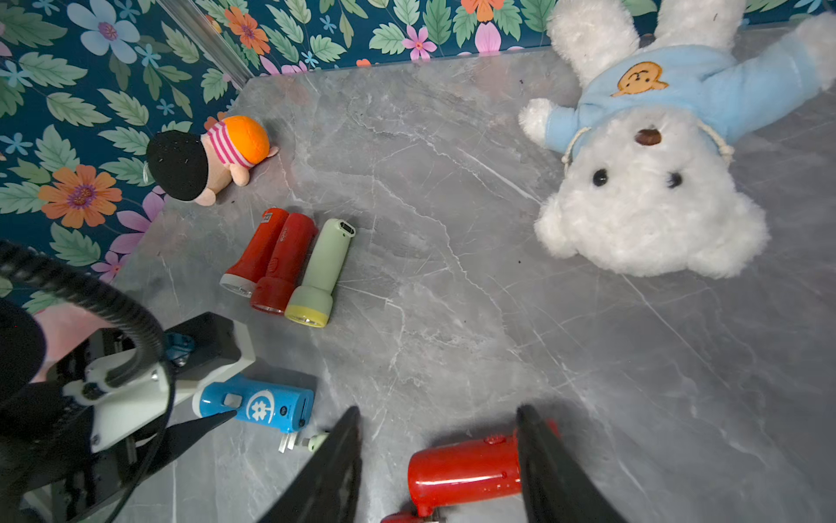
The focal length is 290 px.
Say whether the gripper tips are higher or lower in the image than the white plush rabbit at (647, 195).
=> lower
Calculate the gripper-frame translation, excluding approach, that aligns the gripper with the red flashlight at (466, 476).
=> 2.5 cm right, then 14.4 cm down
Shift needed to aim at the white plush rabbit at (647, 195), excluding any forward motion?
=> 14.7 cm right, then 3.2 cm up
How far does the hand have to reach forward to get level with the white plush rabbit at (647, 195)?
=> around 13.7 cm
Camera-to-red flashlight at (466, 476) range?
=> around 21.6 cm
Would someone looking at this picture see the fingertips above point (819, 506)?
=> yes
